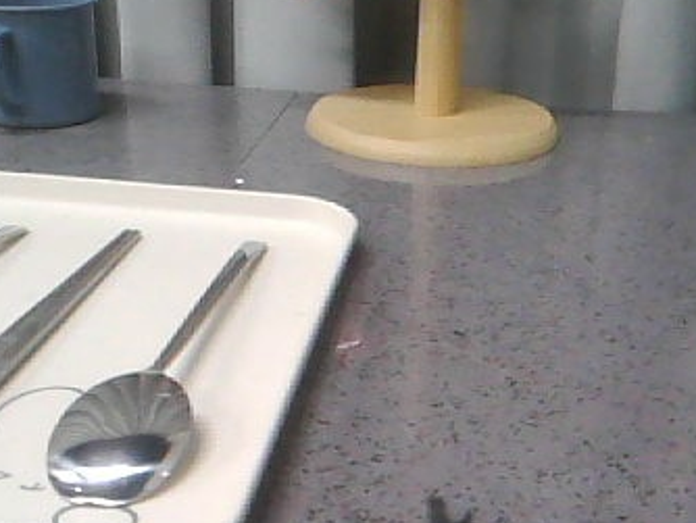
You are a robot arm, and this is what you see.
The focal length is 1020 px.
Operator: whats closer to the camera the spoon seen at column 130, row 428 or pixel column 96, row 176
Answer in a sentence.
Robot: The spoon seen at column 130, row 428 is nearer.
Operator: whats closer to the camera pixel column 7, row 88 or pixel column 230, row 223
Answer in a sentence.
Robot: Pixel column 230, row 223 is nearer.
Operator: whats closer to the camera pixel column 117, row 211 or pixel column 384, row 432
Answer in a sentence.
Robot: Pixel column 384, row 432 is nearer.
